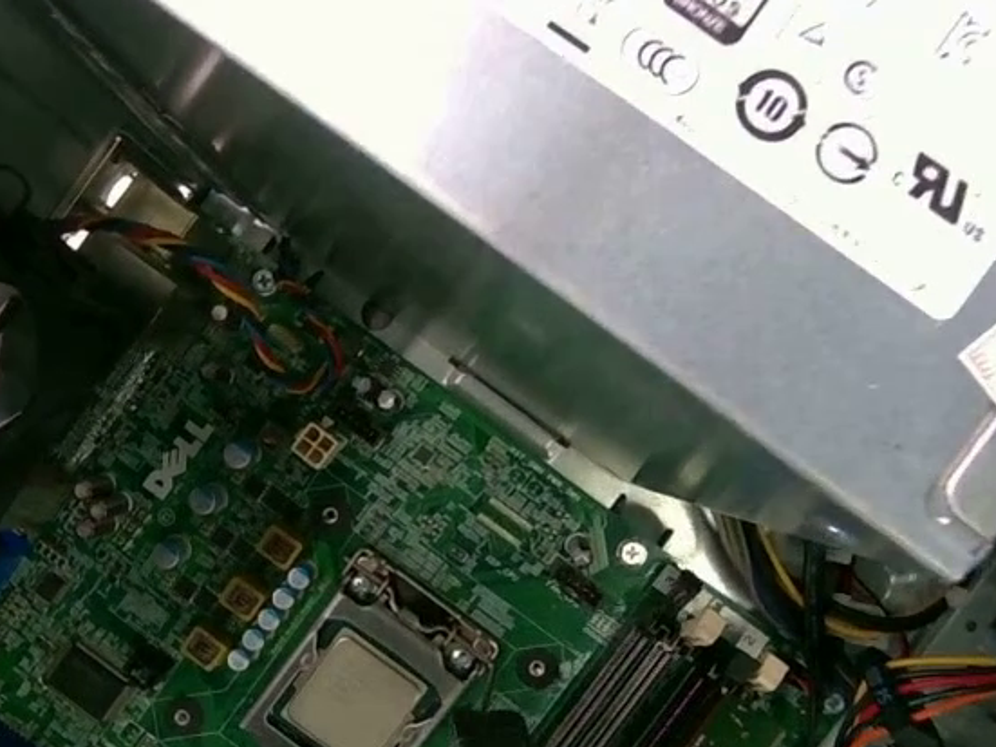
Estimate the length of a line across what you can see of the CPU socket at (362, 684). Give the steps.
True size ~ 4.5 cm
Edges: (304, 642), (429, 732)
Size in pixels = sqrt((429 - 304)**2 + (732 - 642)**2) = 154 px
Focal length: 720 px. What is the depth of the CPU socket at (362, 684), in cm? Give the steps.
Depth = focal length * true size / size in pixels = 720 * 4.5 / 154 = 21.0 cm
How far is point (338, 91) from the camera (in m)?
0.07
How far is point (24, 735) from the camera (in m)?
0.21
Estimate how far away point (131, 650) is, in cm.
21.3
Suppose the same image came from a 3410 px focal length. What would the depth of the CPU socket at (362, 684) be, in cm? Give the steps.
Depth = focal length * true size / size in pixels = 3410 * 4.5 / 154 = 99.6 cm
